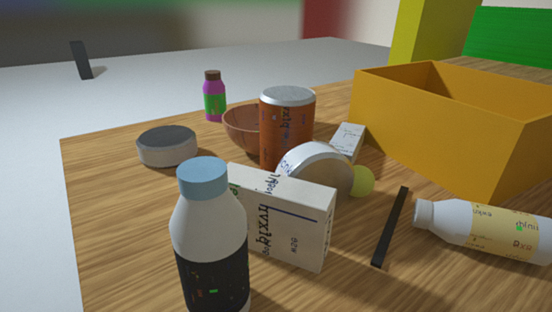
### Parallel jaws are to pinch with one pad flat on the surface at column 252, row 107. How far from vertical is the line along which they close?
Around 83°.

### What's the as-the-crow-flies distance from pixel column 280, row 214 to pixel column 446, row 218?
Around 16.4cm.

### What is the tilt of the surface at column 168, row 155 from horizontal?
Around 90°.

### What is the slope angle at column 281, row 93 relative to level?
Around 0°.

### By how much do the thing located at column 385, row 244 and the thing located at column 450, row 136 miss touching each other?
Around 4.7cm.

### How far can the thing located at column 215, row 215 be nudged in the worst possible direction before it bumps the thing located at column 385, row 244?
Around 11.5cm.

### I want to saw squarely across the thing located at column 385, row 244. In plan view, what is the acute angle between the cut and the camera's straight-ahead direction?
Around 59°.

